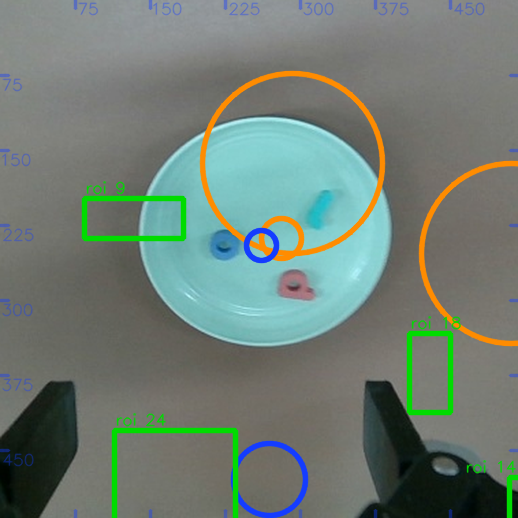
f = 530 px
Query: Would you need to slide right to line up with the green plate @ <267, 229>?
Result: yes
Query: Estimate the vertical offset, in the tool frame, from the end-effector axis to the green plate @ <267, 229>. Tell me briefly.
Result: Target offset 1.0 cm up.
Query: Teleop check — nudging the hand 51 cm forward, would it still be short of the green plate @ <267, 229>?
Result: no
